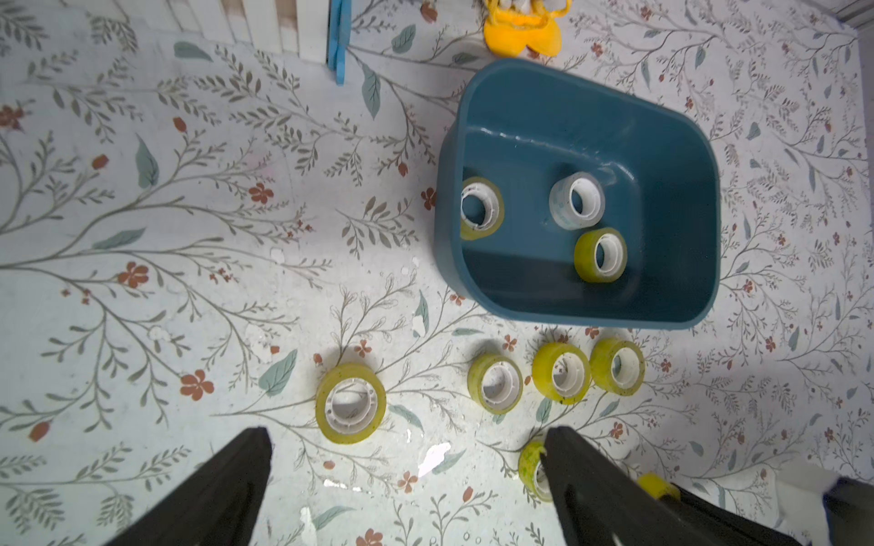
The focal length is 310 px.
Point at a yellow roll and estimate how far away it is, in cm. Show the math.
Position in the image: (566, 391)
Opposite edges: (533, 362), (590, 382)
Apparent span = sqrt((590 - 533)**2 + (382 - 362)**2) = 60 px
True span ~ 5.6 cm
Depth = focal length * true span / apparent span = 310 * 5.6 / 60 = 28.9 cm
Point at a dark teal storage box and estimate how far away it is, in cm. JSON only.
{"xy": [541, 126], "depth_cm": 27.0}
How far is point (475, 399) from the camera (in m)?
0.256
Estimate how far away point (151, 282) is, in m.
0.200
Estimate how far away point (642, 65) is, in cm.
34.3
